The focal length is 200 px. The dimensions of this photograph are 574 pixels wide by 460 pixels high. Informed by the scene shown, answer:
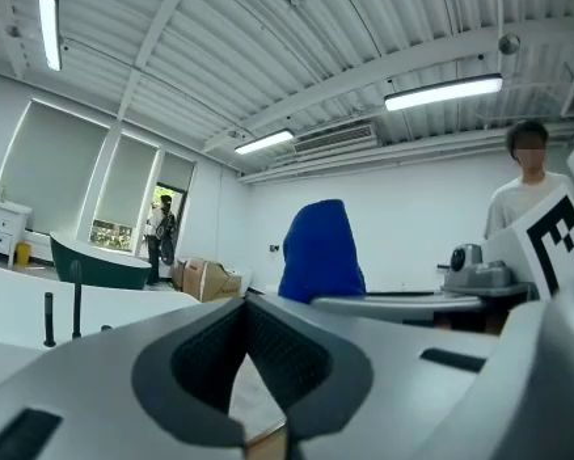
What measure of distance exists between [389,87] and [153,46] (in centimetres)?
266.4

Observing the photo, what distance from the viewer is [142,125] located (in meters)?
2.470

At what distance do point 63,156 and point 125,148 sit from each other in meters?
1.078

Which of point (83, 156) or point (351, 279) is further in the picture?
point (83, 156)

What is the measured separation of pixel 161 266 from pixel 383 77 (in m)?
4.118

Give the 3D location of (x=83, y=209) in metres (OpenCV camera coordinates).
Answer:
(-3.175, -0.216, 2.113)

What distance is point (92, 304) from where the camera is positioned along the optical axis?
27.23 inches

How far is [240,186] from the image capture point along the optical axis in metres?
4.554

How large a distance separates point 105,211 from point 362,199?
4330mm

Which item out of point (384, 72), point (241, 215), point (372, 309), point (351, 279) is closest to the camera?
point (372, 309)

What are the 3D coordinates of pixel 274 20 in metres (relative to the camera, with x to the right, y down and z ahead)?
(-0.004, -1.769, 1.150)

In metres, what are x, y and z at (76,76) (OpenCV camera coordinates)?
(-2.849, -2.091, 1.256)

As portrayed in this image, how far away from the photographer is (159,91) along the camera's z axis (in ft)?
6.336

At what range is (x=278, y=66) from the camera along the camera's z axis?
1695 mm

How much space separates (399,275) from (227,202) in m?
3.535

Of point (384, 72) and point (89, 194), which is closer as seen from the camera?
point (384, 72)

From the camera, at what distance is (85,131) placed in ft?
6.302

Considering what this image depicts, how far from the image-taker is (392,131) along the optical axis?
2.730m

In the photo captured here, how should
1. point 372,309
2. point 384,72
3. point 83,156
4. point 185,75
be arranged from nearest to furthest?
point 372,309 < point 384,72 < point 185,75 < point 83,156

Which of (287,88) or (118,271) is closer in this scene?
(118,271)

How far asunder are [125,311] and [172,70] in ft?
8.278

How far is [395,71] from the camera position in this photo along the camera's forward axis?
4.719ft

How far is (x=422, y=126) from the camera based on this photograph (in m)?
2.499
